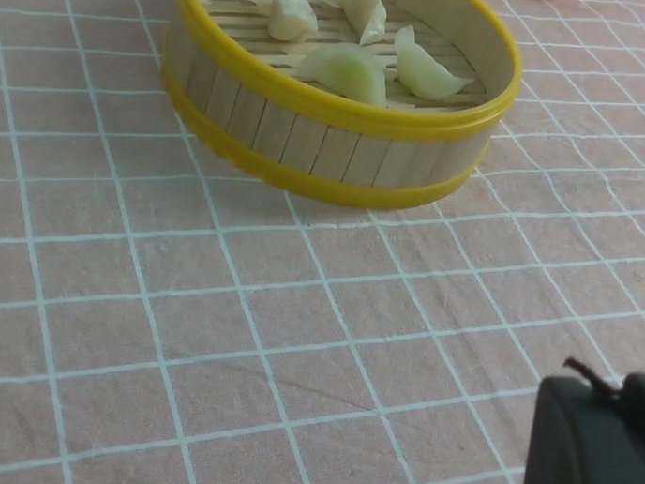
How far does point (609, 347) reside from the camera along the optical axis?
0.495 metres

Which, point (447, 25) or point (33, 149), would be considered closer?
point (33, 149)

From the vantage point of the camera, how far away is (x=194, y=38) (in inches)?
18.87

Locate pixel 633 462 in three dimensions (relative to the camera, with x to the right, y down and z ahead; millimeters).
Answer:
(34, 24, 96)

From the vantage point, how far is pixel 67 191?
437 millimetres

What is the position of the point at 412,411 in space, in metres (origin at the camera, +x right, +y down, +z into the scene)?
(0.043, 0.081, 0.410)

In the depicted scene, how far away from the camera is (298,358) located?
0.409m

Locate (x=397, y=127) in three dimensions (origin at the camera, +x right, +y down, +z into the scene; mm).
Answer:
(40, -63, 462)

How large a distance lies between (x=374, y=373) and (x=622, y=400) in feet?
1.029

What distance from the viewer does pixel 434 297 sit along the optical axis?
0.474 meters

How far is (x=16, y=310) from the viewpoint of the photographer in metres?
0.374

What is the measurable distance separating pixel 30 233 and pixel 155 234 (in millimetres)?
63

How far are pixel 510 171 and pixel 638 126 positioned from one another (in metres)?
0.177

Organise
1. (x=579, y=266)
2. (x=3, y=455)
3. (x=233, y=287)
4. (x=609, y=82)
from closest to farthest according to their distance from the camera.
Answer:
1. (x=3, y=455)
2. (x=233, y=287)
3. (x=579, y=266)
4. (x=609, y=82)

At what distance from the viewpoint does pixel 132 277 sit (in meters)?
0.410

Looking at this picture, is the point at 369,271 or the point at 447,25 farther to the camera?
the point at 447,25

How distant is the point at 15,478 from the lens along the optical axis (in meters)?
0.319

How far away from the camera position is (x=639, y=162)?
26.16 inches

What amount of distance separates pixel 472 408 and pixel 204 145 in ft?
0.703

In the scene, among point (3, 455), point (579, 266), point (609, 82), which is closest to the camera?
point (3, 455)

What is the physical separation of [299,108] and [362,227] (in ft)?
0.277

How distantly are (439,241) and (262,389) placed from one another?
0.172 metres
